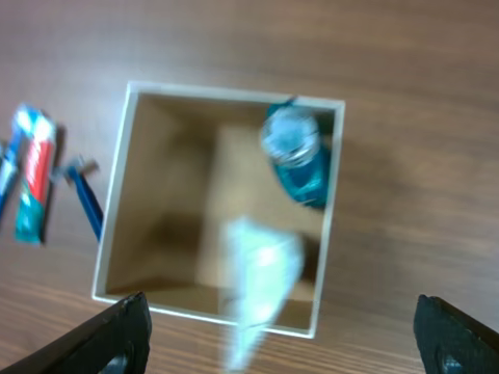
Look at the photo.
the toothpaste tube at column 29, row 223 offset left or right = left 0.305m
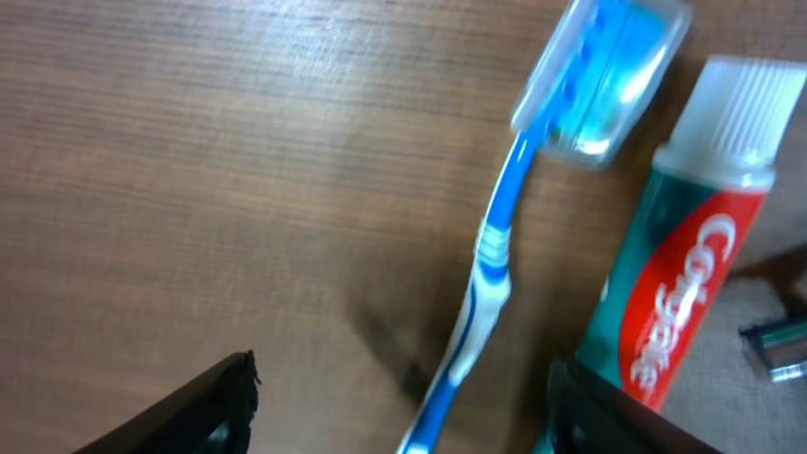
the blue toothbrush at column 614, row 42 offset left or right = right 0.045m
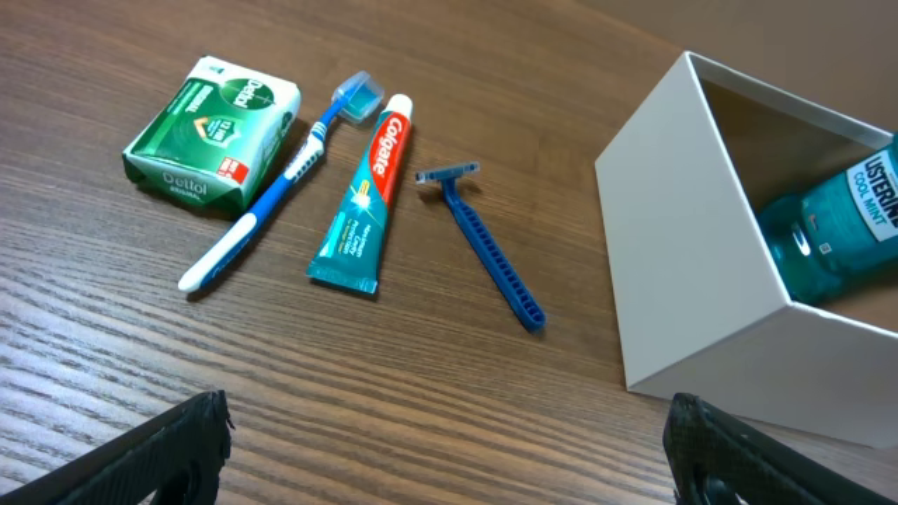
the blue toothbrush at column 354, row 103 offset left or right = left 0.062m
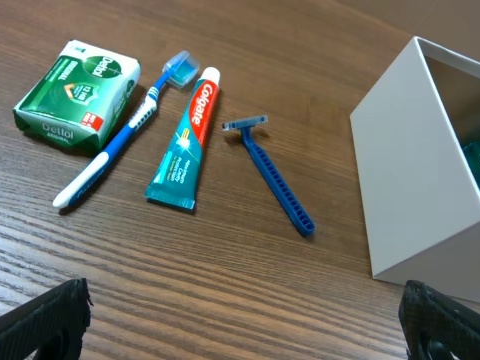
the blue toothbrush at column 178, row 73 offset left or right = left 0.062m
